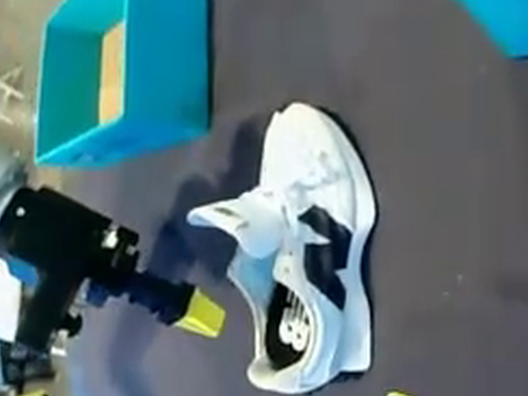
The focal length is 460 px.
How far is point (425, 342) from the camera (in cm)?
39.2
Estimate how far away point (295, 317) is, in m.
0.44
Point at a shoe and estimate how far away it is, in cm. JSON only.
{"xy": [310, 247], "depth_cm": 40.6}
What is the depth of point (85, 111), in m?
0.88
